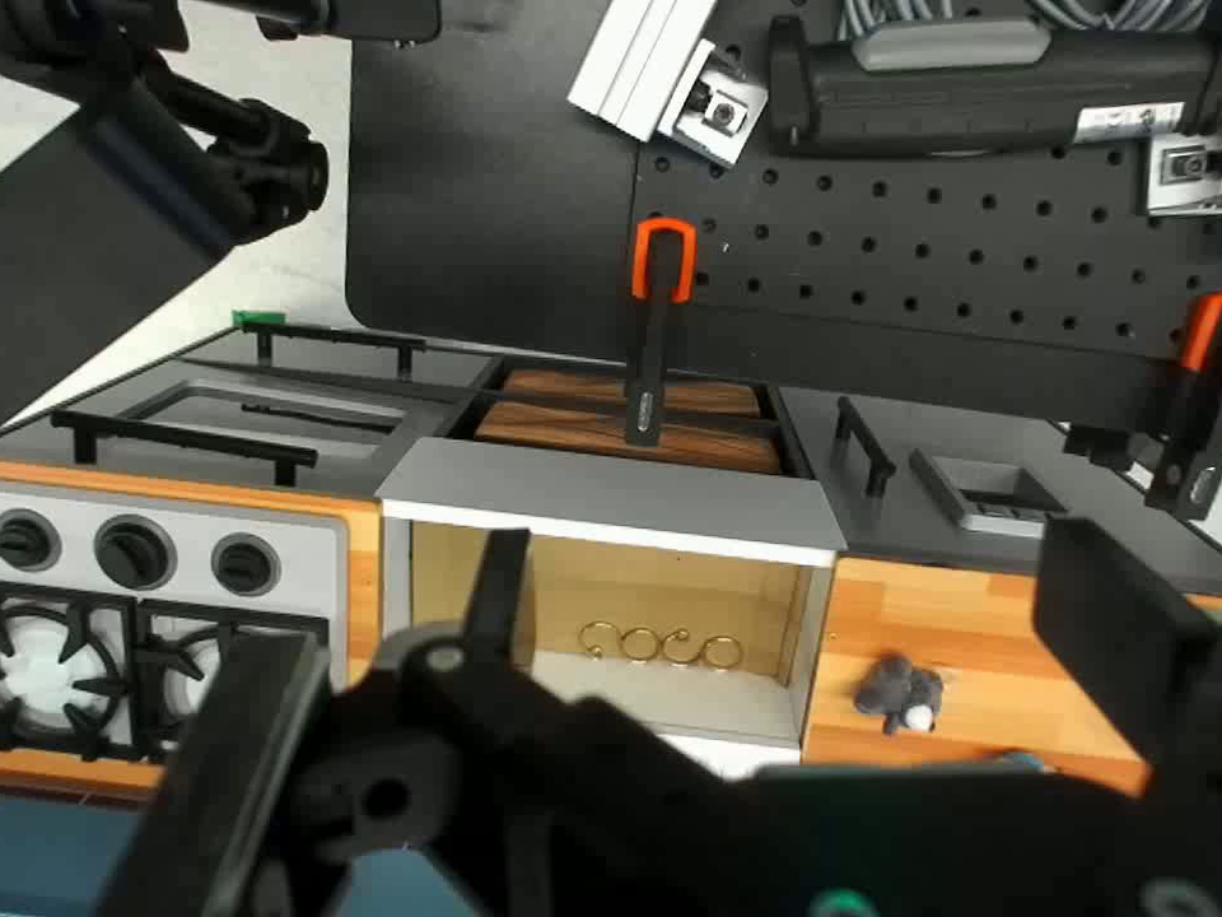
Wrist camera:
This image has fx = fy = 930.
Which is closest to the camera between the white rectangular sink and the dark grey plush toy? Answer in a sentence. From the camera's viewpoint, the closer of the white rectangular sink and the dark grey plush toy is the dark grey plush toy.
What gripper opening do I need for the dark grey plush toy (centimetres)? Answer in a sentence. The dark grey plush toy is roughly 5.6 cm across.
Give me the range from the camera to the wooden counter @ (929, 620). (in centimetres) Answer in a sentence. Relative to the camera, the wooden counter sits at a depth of 65.2 cm.
